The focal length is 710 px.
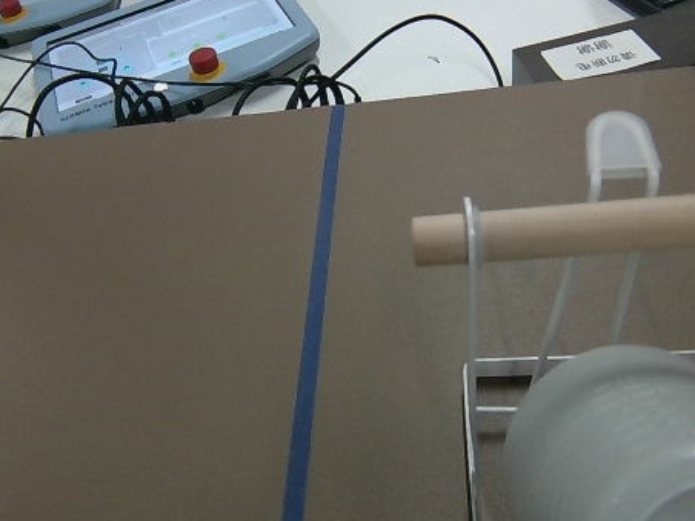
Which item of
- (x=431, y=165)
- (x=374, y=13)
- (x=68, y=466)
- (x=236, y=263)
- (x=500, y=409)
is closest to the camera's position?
(x=500, y=409)

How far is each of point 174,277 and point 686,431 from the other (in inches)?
13.10

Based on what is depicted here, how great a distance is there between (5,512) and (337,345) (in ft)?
0.59

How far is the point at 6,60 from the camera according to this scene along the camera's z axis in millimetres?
872

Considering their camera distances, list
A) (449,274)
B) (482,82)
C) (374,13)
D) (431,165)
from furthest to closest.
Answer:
(374,13), (482,82), (431,165), (449,274)

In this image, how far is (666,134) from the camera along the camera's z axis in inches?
17.61

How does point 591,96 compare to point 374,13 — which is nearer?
point 591,96

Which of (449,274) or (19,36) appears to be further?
(19,36)

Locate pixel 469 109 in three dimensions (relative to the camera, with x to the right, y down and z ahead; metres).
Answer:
(0.085, -0.105, 0.495)

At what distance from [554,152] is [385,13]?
1.380 ft

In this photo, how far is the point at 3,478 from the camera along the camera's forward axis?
0.36m

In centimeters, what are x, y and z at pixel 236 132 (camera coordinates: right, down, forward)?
(-8.2, -9.4, 51.9)

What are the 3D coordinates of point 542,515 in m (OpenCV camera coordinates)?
(0.046, 0.061, 0.170)

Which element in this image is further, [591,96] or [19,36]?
[19,36]

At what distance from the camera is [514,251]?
7.06 inches

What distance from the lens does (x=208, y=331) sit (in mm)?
399

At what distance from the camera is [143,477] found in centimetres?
34.5

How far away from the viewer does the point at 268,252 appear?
0.43 metres

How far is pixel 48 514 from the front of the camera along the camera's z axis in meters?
0.34

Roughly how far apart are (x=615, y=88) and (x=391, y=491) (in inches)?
12.61

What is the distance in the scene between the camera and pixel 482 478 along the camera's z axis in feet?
1.03

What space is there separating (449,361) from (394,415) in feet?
0.13

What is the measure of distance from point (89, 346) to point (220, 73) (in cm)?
38.6
